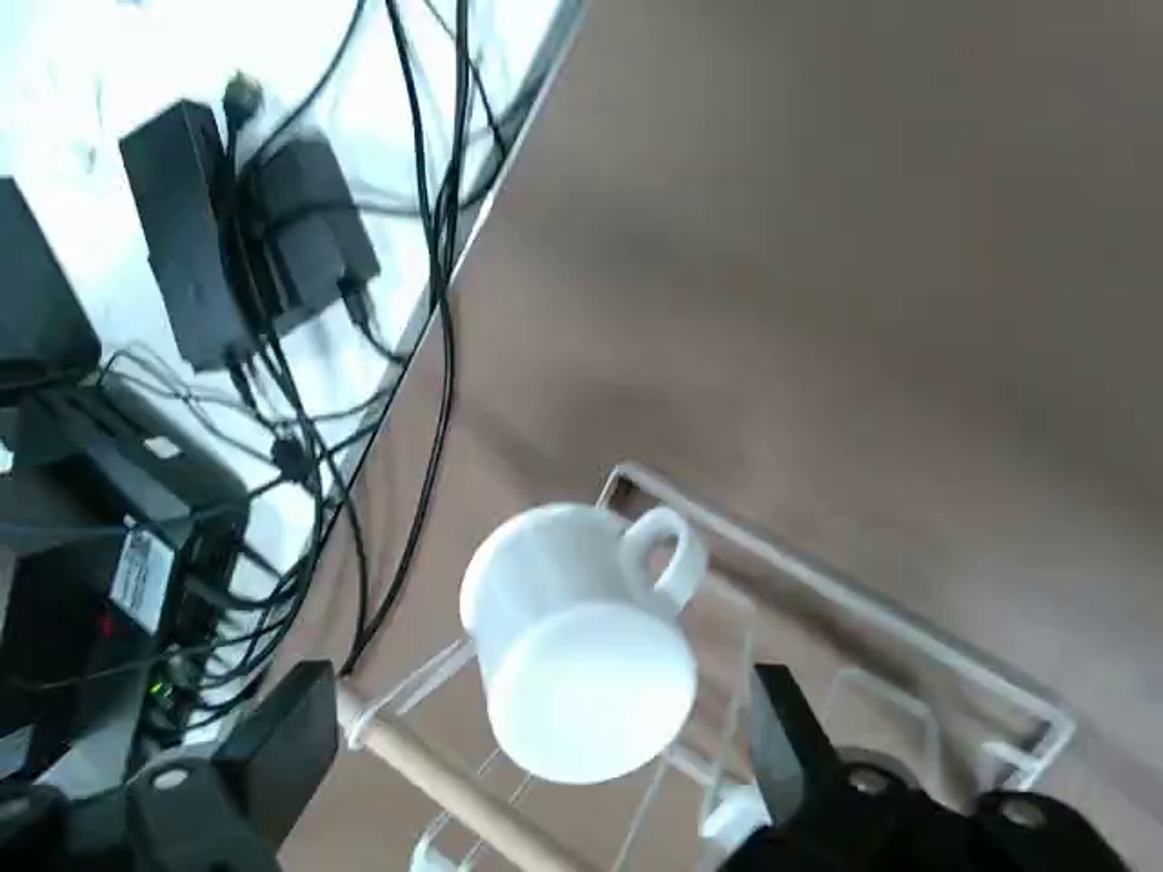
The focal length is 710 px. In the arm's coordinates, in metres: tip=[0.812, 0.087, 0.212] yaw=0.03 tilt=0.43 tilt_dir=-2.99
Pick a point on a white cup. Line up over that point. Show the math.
White cup: at (578, 640)
Where the gripper would land: (697, 535)
Gap right in the picture ~ -0.016 m
Gap up in the picture ~ -0.016 m
Picture right, in the arm's axes = (cos(yaw), sin(yaw)) = (cos(0.03), sin(0.03)) = (1.000, 0.030)
Picture up, in the arm's axes = (-sin(yaw), cos(yaw)) = (-0.030, 1.000)
Move = gap right * picture right + gap up * picture up = -0.016 * (1.000, 0.030) + (-0.016) * (-0.030, 1.000) = (-0.016, -0.016) m
Goal = tip + move = (0.812, 0.087) + (-0.016, -0.016) = (0.796, 0.071) m
Length of the move = sqrt((-0.016)**2 + (-0.016)**2) = 0.023 m
Lined up before the move (within 0.02 m)? 0.023 >= 0.02, so no
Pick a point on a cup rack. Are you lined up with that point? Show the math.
Cup rack: at (818, 620)
Where the gripper would land: (697, 535)
Gap right in the picture ~ 0.032 m
Gap up in the picture ~ -0.068 m
Picture right, in the arm's axes = (cos(yaw), sin(yaw)) = (cos(0.03), sin(0.03)) = (1.000, 0.030)
Picture up, in the arm's axes = (-sin(yaw), cos(yaw)) = (-0.030, 1.000)
Move = gap right * picture right + gap up * picture up = 0.032 * (1.000, 0.030) + (-0.068) * (-0.030, 1.000) = (0.034, -0.067) m
Goal = tip + move = (0.812, 0.087) + (0.034, -0.067) = (0.846, 0.020) m
Length of the move = sqrt(0.034**2 + (-0.067)**2) = 0.075 m
Lined up (within 0.02 m)? 0.075 >= 0.02, so no
